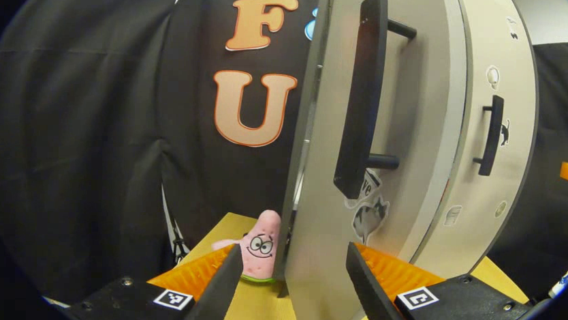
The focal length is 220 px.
[request] Let me know the depth of the surface at (x=125, y=57). (in centimeters)
[reply] about 50.5 centimeters
[request] Let me know the depth of the surface at (x=272, y=129). (in centimeters)
[reply] about 74.0 centimeters
[request] Let me know the depth of the surface at (x=294, y=106). (in centimeters)
[reply] about 71.0 centimeters
[request] Let me know the depth of the surface at (x=286, y=92). (in centimeters)
[reply] about 70.2 centimeters
